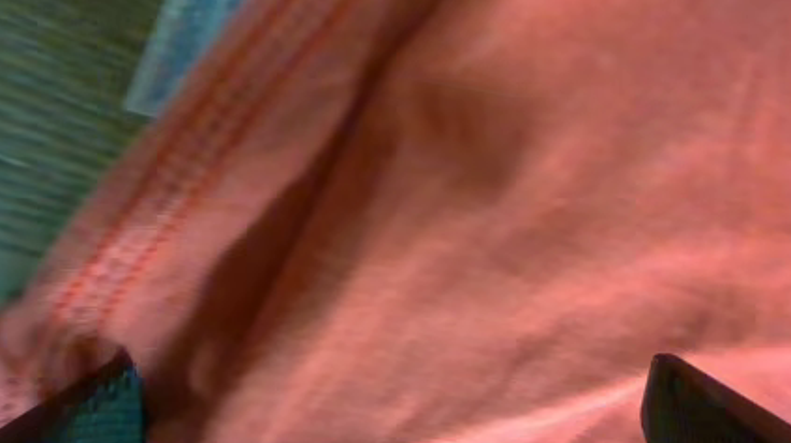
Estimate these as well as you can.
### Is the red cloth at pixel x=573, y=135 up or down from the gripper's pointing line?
Up

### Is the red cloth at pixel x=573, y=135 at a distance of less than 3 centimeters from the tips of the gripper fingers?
Nope

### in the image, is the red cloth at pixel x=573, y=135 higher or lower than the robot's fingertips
Higher

